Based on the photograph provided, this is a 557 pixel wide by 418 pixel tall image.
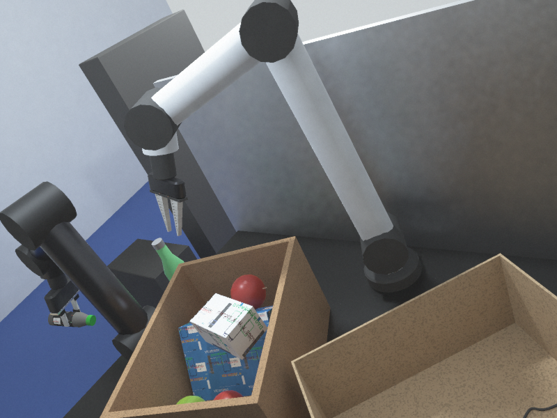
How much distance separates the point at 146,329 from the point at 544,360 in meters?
0.732

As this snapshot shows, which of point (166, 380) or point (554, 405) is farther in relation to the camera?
point (166, 380)

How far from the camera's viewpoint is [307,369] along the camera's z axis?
31.94 inches

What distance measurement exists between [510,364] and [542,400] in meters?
0.080

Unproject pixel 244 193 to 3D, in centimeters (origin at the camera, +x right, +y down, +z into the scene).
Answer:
(-10.3, -4.8, 144.4)

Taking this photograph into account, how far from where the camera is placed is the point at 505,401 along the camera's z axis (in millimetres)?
772

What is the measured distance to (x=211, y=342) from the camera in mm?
954

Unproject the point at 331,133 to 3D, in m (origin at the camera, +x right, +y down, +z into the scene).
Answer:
(0.101, -0.145, 0.911)

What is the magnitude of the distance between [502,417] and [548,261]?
0.369 metres

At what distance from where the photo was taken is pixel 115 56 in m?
2.218

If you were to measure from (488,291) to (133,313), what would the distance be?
28.27 inches

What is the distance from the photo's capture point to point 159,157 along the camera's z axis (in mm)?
1005

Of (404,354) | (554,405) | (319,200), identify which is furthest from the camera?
(319,200)

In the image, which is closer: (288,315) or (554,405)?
(554,405)

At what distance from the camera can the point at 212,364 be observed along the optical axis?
97.9 centimetres

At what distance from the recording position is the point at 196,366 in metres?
0.992

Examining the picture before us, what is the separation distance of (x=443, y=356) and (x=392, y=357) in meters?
0.105

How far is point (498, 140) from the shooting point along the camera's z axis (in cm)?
87.6

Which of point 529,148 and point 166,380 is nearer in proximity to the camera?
point 529,148

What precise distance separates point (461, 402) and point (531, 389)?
11.0cm

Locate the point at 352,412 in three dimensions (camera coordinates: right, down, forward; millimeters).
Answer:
(135, 371, 867)

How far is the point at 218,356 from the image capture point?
973 mm

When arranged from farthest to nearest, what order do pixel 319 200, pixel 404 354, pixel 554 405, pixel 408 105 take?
pixel 319 200, pixel 408 105, pixel 404 354, pixel 554 405
